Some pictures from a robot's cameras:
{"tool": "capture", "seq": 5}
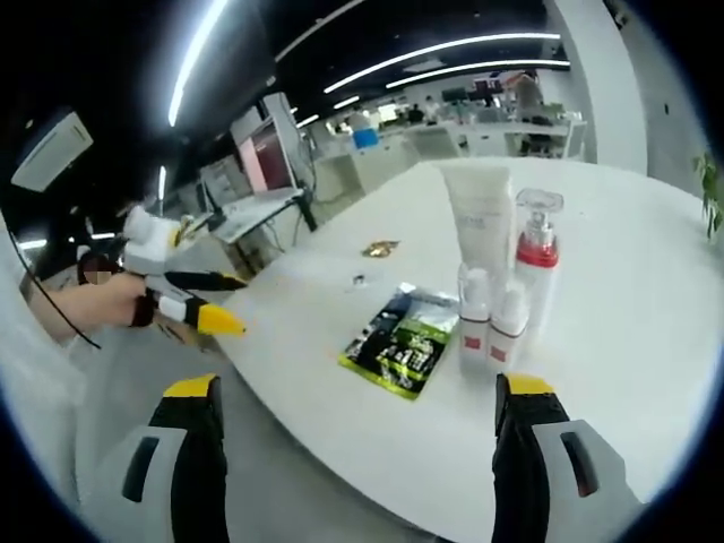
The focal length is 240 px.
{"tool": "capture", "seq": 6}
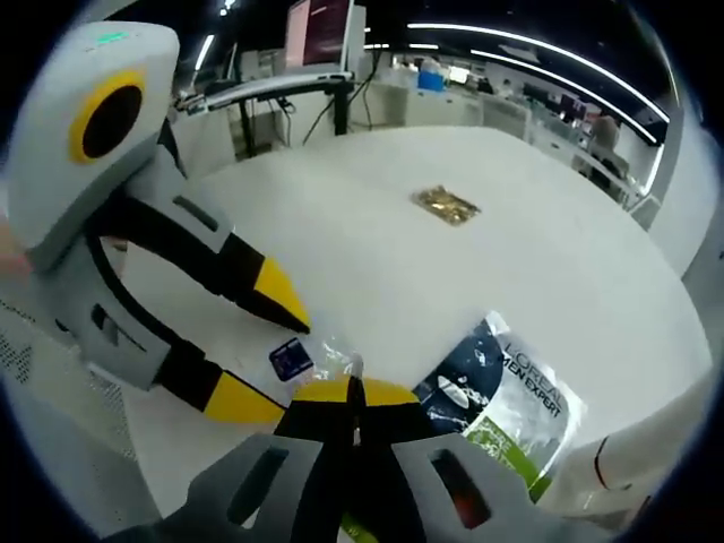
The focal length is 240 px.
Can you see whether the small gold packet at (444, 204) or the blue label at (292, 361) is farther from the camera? small gold packet
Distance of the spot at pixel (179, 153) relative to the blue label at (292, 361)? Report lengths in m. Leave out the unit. 1.880
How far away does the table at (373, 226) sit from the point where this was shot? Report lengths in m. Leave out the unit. 0.218
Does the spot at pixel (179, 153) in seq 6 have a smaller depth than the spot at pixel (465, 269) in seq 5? Nope.
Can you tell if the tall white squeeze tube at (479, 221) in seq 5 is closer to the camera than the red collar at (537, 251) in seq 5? Nope.
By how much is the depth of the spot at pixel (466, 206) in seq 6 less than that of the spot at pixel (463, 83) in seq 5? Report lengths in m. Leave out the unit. 2.932
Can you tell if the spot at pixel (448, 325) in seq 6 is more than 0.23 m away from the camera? Nope.
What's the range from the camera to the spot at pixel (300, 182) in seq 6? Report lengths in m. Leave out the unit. 0.280
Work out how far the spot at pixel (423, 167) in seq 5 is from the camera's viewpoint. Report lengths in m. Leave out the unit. 1.008
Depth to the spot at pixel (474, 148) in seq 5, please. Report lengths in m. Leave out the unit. 1.919
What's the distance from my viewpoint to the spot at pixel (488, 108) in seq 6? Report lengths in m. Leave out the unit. 1.311
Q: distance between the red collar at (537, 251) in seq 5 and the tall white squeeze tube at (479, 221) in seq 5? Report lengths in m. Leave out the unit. 0.056
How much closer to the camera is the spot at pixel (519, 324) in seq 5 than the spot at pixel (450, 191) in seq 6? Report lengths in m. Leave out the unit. 0.133
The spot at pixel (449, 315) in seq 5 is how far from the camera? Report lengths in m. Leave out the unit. 0.288
